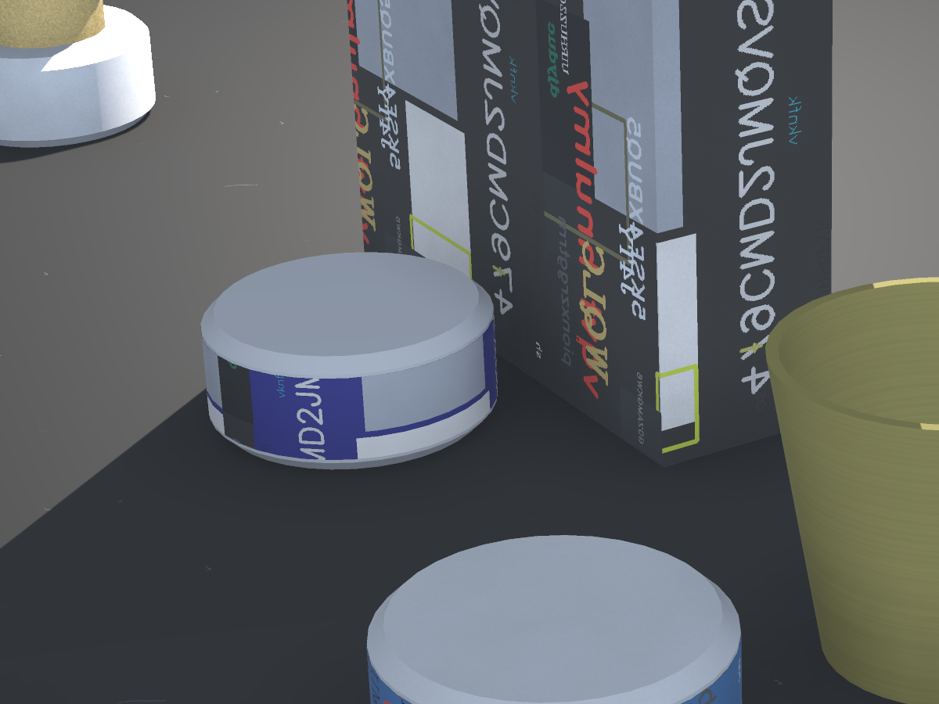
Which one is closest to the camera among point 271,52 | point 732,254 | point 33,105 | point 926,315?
point 926,315

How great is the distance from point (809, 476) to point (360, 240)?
1.086 ft

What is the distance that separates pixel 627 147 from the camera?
2.457 ft

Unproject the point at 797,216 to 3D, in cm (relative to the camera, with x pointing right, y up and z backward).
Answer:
(9.0, 3.7, -76.7)

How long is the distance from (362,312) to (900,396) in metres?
0.17

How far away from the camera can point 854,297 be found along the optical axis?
2.237ft

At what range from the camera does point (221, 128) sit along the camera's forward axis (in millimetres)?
1057

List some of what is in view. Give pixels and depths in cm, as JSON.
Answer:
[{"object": "can", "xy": [350, 360], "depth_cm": 76.9}]

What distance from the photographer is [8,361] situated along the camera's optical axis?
0.86 m

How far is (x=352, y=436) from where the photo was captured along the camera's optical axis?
77.5cm

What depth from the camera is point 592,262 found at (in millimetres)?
782

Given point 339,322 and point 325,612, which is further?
point 339,322

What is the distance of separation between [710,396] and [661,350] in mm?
24

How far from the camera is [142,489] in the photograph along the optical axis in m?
0.78

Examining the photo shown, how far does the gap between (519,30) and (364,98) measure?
4.58 inches

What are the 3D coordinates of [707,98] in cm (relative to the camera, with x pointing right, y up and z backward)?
(6.3, 6.7, -73.9)

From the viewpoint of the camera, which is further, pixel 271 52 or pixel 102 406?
pixel 271 52

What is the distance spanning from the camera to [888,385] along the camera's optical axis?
69.0cm
